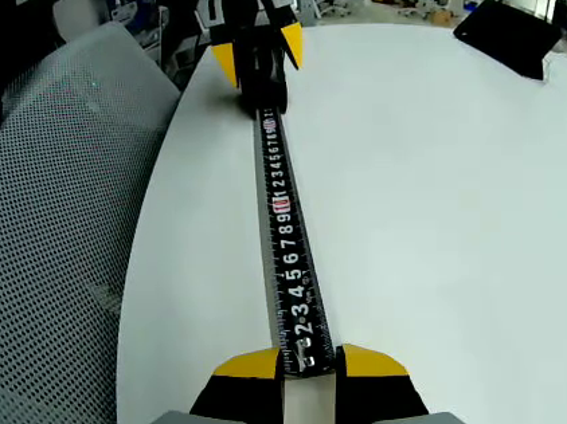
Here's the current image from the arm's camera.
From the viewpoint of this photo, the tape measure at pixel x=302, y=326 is 13 centimeters away.
